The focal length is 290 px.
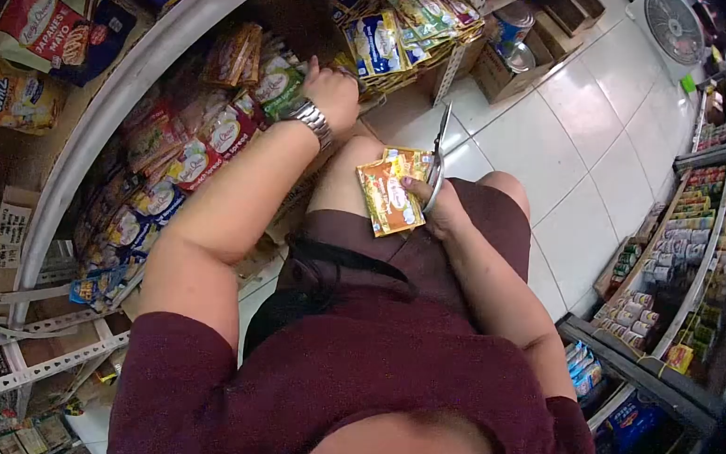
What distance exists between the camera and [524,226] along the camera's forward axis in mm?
451

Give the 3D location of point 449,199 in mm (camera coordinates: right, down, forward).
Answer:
(129, -40, 411)

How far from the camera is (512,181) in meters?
0.455

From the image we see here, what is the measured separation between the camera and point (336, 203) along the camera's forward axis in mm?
462

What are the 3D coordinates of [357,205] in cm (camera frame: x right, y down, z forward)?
(-0.8, -3.3, 44.6)

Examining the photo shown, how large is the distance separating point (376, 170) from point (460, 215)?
14.0 centimetres

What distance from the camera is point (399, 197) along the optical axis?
0.413m

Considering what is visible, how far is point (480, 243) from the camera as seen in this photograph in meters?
0.389

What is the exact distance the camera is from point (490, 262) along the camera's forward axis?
14.61 inches

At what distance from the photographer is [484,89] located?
88.0 centimetres

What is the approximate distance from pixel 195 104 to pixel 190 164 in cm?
9.8

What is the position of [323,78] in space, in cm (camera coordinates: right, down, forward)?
(-4.9, -20.0, 34.7)

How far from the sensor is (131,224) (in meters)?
0.417

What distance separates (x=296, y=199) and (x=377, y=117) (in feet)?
1.879

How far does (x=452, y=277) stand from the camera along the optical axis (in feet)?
1.320
